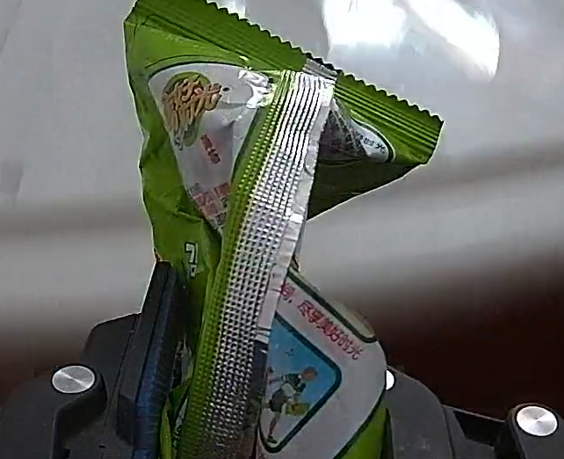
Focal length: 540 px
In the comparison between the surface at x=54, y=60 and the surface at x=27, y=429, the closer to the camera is the surface at x=27, y=429.
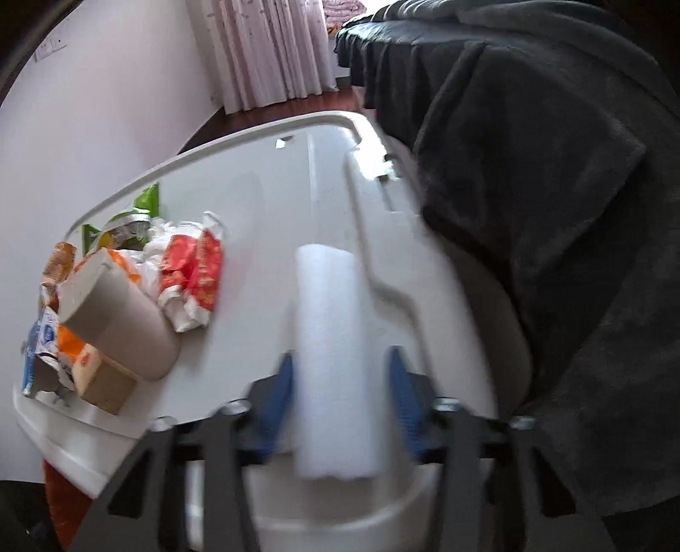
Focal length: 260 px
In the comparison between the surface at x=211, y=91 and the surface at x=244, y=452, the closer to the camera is the surface at x=244, y=452.
